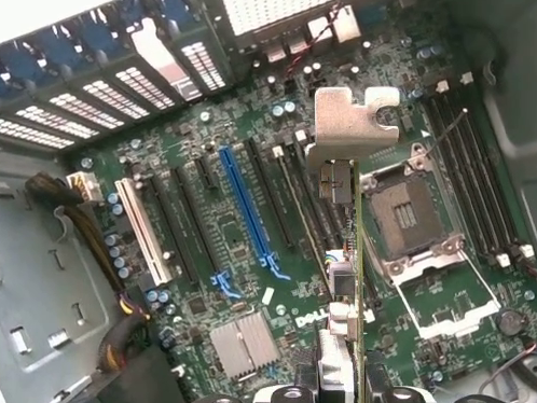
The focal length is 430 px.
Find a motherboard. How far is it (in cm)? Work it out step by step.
Pixel: (221, 227)
Endpoints: (149, 307), (501, 158)
Size in the image = sqrt((501 - 149)^2 + (307 - 158)^2) = 382 px
Physical size: about 30.5 cm
Depth = focal length * physical size / size in the image = 430 * 30.5 / 382 = 34.3 cm
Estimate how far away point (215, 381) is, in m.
0.34
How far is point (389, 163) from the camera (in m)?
0.34
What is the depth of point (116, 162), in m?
0.33
